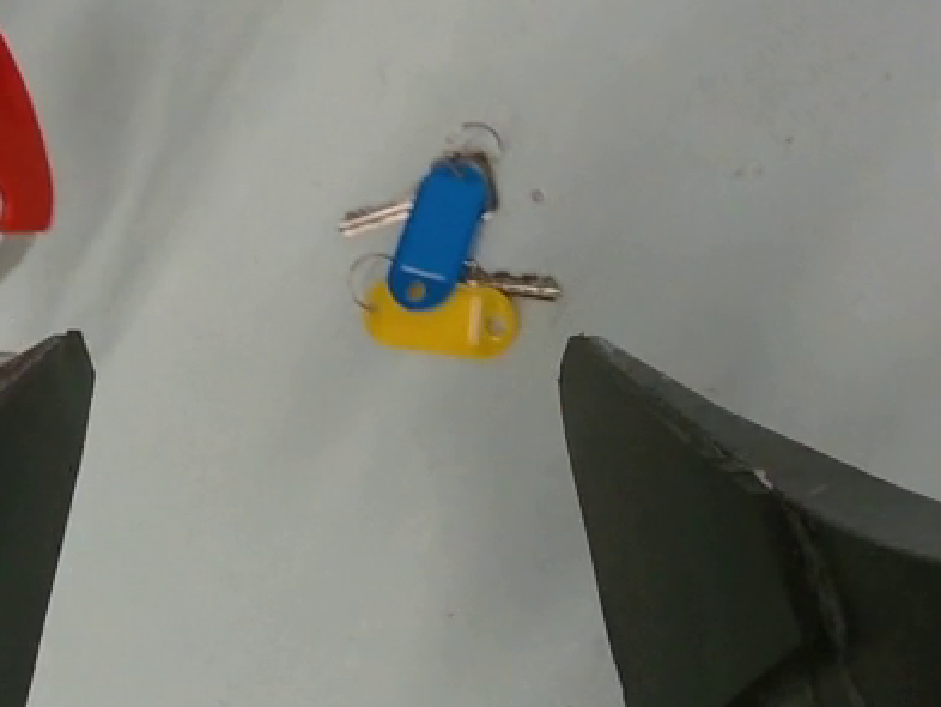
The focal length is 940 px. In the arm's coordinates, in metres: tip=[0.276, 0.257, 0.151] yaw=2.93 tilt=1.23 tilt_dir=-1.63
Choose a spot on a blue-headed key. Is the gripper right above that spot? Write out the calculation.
Blue-headed key: at (456, 195)
Going straight down, the gripper lands at: (520, 444)
Offset right in the picture ≈ -0.013 m
Offset up in the picture ≈ 0.075 m
Picture right, in the arm's axes = (cos(yaw), sin(yaw)) = (cos(2.93), sin(2.93)) = (-0.978, 0.210)
Picture up, in the arm's axes = (-sin(yaw), cos(yaw)) = (-0.210, -0.978)
Move = offset right * picture right + offset up * picture up = -0.013 * (-0.978, 0.210) + 0.075 * (-0.210, -0.978) = (-0.003, -0.076) m
New position = tip + move = (0.276, 0.257) + (-0.003, -0.076) = (0.273, 0.181) m
Length of the move = sqrt((-0.003)^2 + (-0.076)^2) = 0.076 m
Lined up (within 0.02 m)? 0.076 >= 0.02, so no
